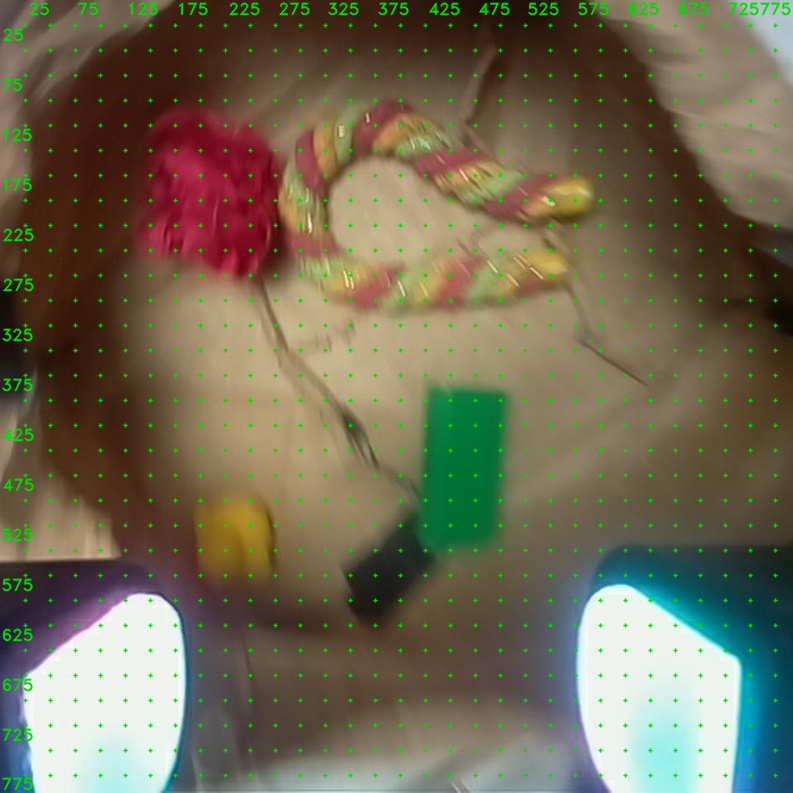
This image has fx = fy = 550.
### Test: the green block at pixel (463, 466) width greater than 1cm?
yes

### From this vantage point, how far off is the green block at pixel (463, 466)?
Judging by eye, the green block at pixel (463, 466) is 21.0cm from the camera.

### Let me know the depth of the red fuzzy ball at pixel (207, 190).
The red fuzzy ball at pixel (207, 190) lies at roughly 17.2cm from the camera.

